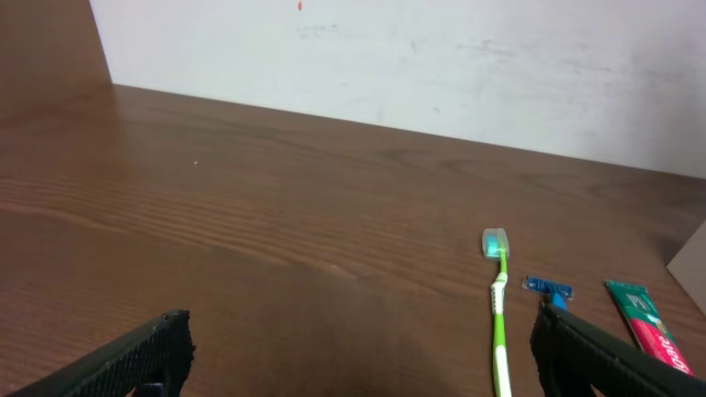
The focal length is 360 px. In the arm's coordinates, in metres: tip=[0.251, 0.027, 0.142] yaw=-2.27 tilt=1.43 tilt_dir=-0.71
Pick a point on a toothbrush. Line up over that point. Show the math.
Toothbrush: pixel (496, 247)
Going straight down, the gripper lands: below the picture
Gap right in the picture ~ 0.158 m
Gap up in the picture ~ 0.209 m
Picture right, in the arm's axes = (cos(yaw), sin(yaw)) = (cos(-2.27), sin(-2.27)) = (-0.644, -0.765)
Picture up, in the arm's axes = (-sin(yaw), cos(yaw)) = (0.765, -0.644)
Move = gap right * picture right + gap up * picture up = 0.158 * (-0.644, -0.765) + 0.209 * (0.765, -0.644) = (0.058, -0.255) m
New position = tip + move = (0.251, 0.027) + (0.058, -0.255) = (0.309, -0.228) m
Distance to move = sqrt(0.058**2 + (-0.255)**2) = 0.262 m
Already lined up (within 0.02 m)? 0.262 >= 0.02, so no
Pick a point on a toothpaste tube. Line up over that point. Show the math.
Toothpaste tube: pixel (631, 297)
Going straight down, the gripper lands: below the picture
Gap right in the picture ~ 0.264 m
Gap up in the picture ~ 0.154 m
Picture right, in the arm's axes = (cos(yaw), sin(yaw)) = (cos(-2.27), sin(-2.27)) = (-0.644, -0.765)
Picture up, in the arm's axes = (-sin(yaw), cos(yaw)) = (0.765, -0.644)
Move = gap right * picture right + gap up * picture up = 0.264 * (-0.644, -0.765) + 0.154 * (0.765, -0.644) = (-0.052, -0.301) m
New position = tip + move = (0.251, 0.027) + (-0.052, -0.301) = (0.199, -0.274) m
Distance to move = sqrt((-0.052)**2 + (-0.301)**2) = 0.305 m
Already lined up (within 0.02 m)? 0.305 >= 0.02, so no
